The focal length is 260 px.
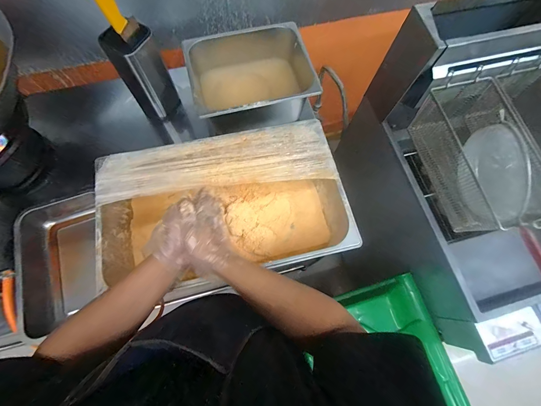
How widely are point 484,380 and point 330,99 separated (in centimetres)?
168.6

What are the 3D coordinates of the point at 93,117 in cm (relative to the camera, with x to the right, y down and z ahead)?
(-65.6, -31.7, 97.3)

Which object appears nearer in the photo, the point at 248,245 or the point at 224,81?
the point at 248,245

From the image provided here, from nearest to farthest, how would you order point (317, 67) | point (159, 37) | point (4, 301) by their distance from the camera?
point (4, 301)
point (159, 37)
point (317, 67)

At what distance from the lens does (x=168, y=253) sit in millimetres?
434

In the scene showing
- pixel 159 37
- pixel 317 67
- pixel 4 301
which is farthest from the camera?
pixel 317 67

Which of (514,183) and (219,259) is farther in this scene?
(514,183)

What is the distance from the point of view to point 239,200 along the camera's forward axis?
2.134 feet

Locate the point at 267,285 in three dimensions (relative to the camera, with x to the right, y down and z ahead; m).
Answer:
(-0.006, 0.132, 0.417)

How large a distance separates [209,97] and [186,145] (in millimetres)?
238

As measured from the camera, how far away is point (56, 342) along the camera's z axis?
36.1 centimetres

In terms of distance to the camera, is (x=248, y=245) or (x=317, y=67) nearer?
(x=248, y=245)

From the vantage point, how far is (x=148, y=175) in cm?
57.2

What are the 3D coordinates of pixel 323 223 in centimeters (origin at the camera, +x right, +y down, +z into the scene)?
(13.7, 5.2, 67.5)

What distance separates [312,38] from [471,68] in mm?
571

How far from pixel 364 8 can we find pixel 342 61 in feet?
0.567

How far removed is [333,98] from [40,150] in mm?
1245

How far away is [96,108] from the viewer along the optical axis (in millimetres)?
958

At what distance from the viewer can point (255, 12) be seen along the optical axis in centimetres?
84.4

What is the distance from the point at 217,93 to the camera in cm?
75.6

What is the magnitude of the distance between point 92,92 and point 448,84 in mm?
1072

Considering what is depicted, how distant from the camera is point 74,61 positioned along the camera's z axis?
901 mm

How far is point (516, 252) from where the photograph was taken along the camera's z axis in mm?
772
